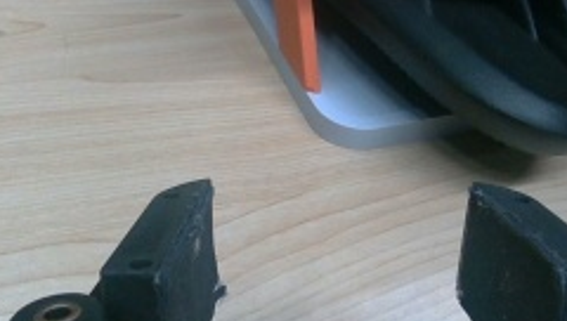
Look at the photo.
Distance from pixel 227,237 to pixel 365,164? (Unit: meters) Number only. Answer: 0.073
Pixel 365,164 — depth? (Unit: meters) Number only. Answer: 0.229
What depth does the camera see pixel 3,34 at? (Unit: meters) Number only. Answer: 0.271
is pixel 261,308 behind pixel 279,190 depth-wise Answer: no
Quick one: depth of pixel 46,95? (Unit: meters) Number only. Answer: 0.240
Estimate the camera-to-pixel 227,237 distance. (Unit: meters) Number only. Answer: 0.192
